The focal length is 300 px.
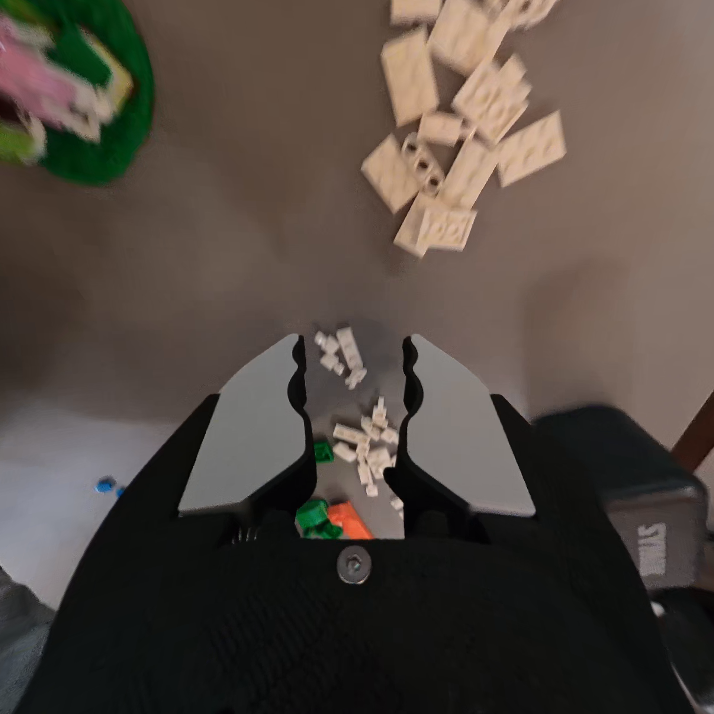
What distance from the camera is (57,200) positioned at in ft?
0.498

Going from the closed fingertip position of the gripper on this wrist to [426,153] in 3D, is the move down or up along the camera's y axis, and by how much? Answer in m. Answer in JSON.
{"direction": "up", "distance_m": 0.076}

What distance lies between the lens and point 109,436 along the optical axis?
226mm

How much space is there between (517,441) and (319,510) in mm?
197

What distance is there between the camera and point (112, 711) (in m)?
0.036

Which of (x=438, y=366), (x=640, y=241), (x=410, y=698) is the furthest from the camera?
(x=640, y=241)

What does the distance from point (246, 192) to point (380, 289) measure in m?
0.079

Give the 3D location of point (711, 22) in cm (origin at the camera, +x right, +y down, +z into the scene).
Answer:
(12.2, -11.5, 10.3)

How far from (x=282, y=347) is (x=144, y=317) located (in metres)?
0.116

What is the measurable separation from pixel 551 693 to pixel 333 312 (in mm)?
148

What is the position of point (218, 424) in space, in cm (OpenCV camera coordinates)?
(-3.8, 1.8, 8.2)

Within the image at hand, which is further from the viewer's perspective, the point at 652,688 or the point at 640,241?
the point at 640,241

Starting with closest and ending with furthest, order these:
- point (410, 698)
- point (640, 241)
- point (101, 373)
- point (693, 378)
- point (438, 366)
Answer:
1. point (410, 698)
2. point (438, 366)
3. point (640, 241)
4. point (693, 378)
5. point (101, 373)

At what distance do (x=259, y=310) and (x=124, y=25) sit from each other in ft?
0.394

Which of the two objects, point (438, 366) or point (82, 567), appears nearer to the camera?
point (82, 567)

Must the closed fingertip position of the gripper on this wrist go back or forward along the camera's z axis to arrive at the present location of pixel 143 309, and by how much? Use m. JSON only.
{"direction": "forward", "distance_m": 0.030}

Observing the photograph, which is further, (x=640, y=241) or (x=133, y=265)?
(x=133, y=265)

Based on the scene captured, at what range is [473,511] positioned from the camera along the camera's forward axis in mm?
62

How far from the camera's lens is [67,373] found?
20.1 centimetres

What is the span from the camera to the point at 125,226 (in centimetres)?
15.4

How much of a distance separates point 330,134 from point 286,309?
0.274 feet

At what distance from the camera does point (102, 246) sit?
0.160 metres

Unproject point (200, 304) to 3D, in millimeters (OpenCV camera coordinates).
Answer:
(-89, -30, 170)

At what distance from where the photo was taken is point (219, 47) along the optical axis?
11.9cm

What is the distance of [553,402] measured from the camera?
0.175 meters

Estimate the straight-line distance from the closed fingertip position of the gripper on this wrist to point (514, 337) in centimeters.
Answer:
8.6

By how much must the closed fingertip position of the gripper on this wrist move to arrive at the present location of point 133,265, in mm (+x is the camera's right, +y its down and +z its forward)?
(-121, -42, 19)
